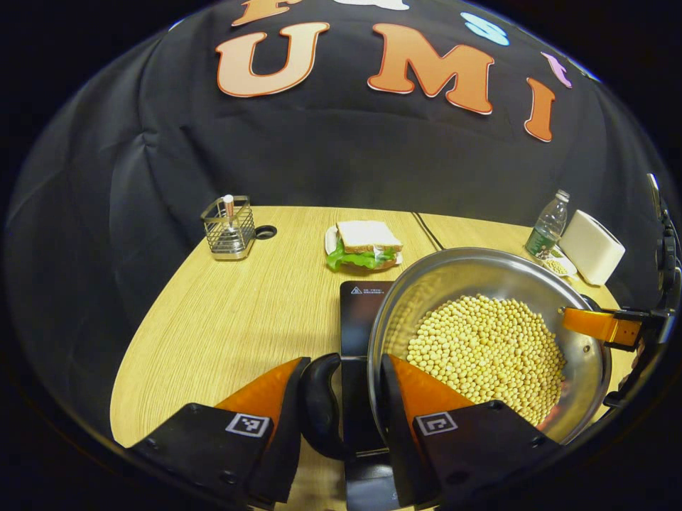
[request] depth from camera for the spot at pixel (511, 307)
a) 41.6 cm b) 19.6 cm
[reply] b
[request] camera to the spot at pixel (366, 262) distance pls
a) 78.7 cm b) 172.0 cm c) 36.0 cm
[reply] c
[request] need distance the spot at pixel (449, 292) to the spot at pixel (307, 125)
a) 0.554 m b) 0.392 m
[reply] a
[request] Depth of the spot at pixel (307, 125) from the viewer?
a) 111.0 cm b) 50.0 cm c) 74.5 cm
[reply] b
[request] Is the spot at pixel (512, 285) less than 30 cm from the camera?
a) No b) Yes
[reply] b
